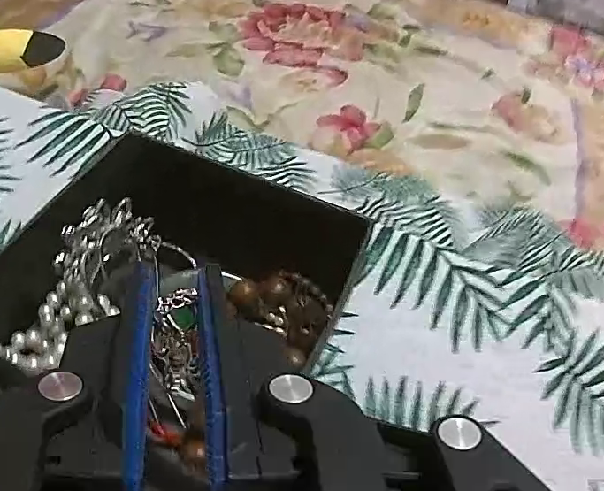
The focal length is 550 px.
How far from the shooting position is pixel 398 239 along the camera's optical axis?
303mm

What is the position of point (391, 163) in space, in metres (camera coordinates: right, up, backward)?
(0.133, 0.116, -0.792)

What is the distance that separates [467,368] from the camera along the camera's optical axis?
25.5cm

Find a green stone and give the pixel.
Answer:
(183, 321)

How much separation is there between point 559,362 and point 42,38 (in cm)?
74.8

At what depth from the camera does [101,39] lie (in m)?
0.892

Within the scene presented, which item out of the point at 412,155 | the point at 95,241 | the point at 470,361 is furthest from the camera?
the point at 412,155

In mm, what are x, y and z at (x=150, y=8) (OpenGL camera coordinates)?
(-305, 492, -1026)

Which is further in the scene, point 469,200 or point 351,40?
point 351,40

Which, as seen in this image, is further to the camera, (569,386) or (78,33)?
(78,33)

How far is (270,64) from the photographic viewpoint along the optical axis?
934 millimetres

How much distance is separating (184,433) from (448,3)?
48.46 inches

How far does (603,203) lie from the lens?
0.787 m

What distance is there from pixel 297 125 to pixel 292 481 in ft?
2.545

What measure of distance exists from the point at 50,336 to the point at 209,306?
148mm

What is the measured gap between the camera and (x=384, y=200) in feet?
2.341

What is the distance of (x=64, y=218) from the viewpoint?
229 mm

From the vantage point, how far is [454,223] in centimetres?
69.9
